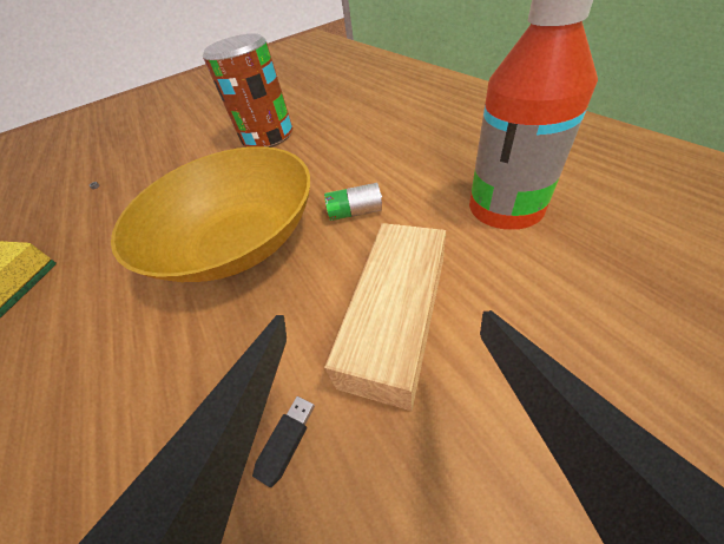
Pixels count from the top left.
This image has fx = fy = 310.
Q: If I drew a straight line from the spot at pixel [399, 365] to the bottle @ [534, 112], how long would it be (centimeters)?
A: About 17.0 centimeters.
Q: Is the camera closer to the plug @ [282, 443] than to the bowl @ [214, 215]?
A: Yep.
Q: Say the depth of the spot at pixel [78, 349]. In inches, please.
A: About 9.5 inches.
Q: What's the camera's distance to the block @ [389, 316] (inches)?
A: About 7.2 inches.
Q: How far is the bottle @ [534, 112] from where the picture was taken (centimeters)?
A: About 19.1 centimeters.
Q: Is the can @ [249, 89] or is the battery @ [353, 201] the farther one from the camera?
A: The can.
